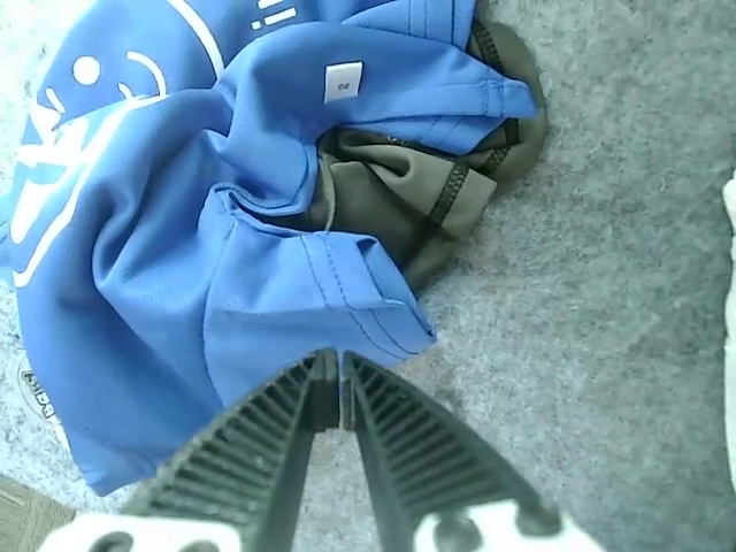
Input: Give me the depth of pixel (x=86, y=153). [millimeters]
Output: approximately 169 mm
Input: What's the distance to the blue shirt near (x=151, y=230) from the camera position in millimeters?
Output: approximately 174 mm
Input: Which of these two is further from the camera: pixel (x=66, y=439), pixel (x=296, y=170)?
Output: pixel (x=66, y=439)
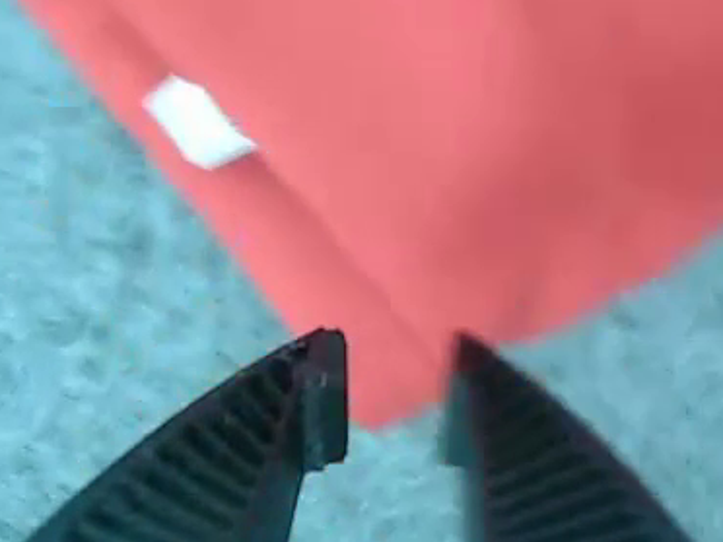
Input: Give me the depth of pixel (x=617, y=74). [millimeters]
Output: approximately 166 mm
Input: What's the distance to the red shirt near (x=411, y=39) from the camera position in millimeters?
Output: approximately 167 mm
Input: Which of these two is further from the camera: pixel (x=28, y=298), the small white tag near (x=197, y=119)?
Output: pixel (x=28, y=298)
